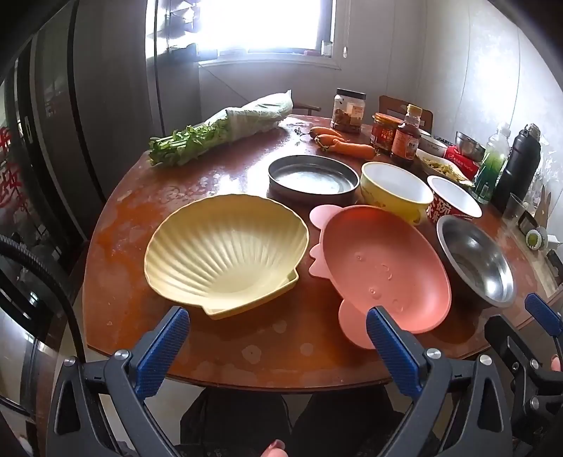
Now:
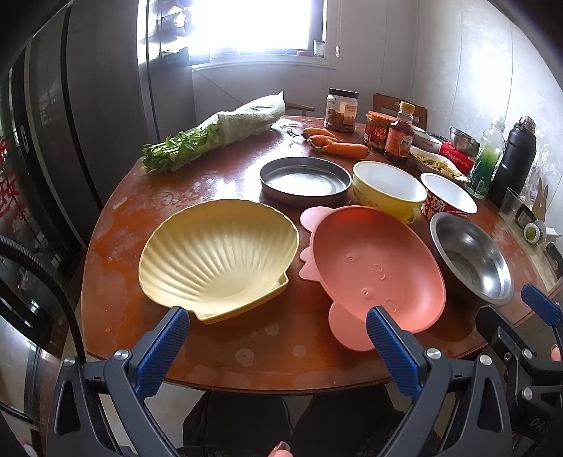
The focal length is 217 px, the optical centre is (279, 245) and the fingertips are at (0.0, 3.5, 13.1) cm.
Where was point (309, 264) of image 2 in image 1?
[319, 261]
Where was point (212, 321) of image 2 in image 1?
[220, 316]
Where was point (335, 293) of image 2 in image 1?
[344, 290]
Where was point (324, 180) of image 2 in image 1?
[331, 179]
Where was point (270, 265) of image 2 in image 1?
[278, 261]
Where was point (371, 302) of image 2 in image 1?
[378, 301]
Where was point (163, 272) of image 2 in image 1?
[169, 266]
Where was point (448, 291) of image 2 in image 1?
[453, 293]
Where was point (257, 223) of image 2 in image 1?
[265, 219]
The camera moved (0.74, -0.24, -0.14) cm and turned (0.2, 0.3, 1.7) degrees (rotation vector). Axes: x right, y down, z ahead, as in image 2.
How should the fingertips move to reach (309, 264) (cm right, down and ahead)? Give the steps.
Match in image 1: (319, 261)
Lens distortion: small
Without the rotation = (319, 261) rotated by (-0.2, -0.3, -1.7) degrees = (318, 261)
Disparity in x = 318 − 309 = 9 px, too small to triangulate
Estimated depth ≈ 17.7 cm
Right of the camera = (x − centre x) × depth ÷ focal length = (309 − 279) × 17.7 ÷ 217 = 2.4 cm
Down from the camera = (y − centre y) × depth ÷ focal length = (264 − 245) × 17.7 ÷ 217 = 1.5 cm
From the fingertips = (right, down, depth) − fingertips = (2.4, 1.5, 17.7) − (0.0, 3.5, 13.1) = (2.4, -2.0, 4.6) cm
If I closed now, would that point be between the fingertips? no
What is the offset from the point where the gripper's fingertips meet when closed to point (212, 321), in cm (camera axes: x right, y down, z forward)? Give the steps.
Match in image 1: (220, 316)
Lens distortion: small
Without the rotation = (220, 316) rotated by (-0.2, -0.3, -1.7) degrees = (221, 319)
Disparity in x = 221 − 212 = 9 px, too small to triangulate
Estimated depth ≈ 14.1 cm
Right of the camera ≈ -4.7 cm
Down from the camera ≈ 5.3 cm
From the fingertips = (right, down, depth) − fingertips = (-4.7, 5.3, 14.1) − (0.0, 3.5, 13.1) = (-4.7, 1.8, 1.0) cm
If I closed now, would that point be between the fingertips? no
